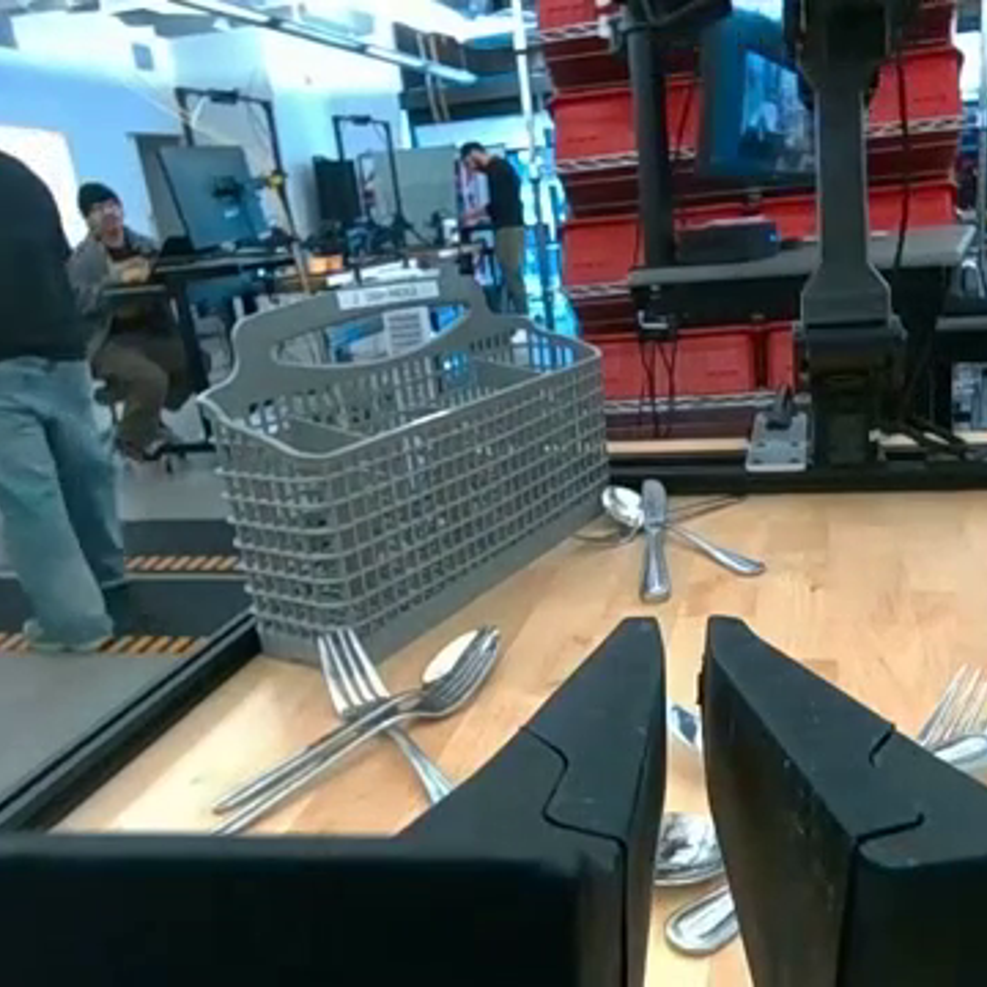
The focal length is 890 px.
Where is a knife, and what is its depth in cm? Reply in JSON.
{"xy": [656, 585], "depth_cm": 59.4}
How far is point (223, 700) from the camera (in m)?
0.501
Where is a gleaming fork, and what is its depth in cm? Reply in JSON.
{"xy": [352, 681], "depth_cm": 48.5}
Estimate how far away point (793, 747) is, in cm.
7.5
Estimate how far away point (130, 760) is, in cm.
45.0
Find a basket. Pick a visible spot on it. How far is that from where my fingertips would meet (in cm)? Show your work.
Where the fingertips would meet: pixel (695, 658), depth ~ 11.0 cm
Basket: pixel (407, 461), depth ~ 51.4 cm
Ahead = object depth - fingertip depth = 51.4 - 11.0 = 40.4 cm
Right of the fingertips ~ -12.9 cm
Down from the fingertips ~ -4.3 cm
Distance = sqrt(ahead**2 + right**2 + down**2) = sqrt(40.4**2 + (-12.9)**2 + (-4.3)**2) = 42.6 cm
